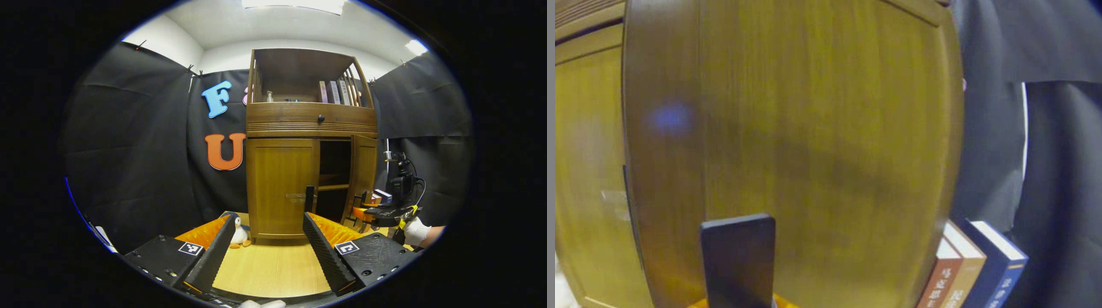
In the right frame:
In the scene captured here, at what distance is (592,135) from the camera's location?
0.802 feet

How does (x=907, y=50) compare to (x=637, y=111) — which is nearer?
(x=637, y=111)

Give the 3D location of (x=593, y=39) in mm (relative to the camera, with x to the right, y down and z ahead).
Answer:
(-261, -179, 223)

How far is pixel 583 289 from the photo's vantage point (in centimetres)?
28.4

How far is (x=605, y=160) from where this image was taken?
0.25 m

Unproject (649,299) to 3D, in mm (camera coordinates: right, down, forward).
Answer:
(-244, 238, 287)

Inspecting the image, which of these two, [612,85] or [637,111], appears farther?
[612,85]

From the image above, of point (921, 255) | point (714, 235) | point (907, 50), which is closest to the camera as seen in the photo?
point (714, 235)

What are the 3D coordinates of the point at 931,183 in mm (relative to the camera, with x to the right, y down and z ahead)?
(106, 29, 269)

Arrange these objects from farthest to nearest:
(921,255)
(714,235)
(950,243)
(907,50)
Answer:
(950,243) → (921,255) → (907,50) → (714,235)

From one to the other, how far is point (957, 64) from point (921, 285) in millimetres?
286

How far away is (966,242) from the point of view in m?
0.39

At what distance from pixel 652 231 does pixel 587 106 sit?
0.26 metres

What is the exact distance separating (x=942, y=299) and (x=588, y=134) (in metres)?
0.55

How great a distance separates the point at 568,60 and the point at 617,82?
102 millimetres

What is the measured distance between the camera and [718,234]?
0.287 feet

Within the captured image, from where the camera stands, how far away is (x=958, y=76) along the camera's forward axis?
0.26 m

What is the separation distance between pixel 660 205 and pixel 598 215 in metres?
0.26

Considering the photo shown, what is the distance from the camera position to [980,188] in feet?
2.82

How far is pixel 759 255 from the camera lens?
9.8 centimetres

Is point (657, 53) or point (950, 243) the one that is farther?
point (950, 243)

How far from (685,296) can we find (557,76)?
35.8cm

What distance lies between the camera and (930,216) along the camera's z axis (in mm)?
277
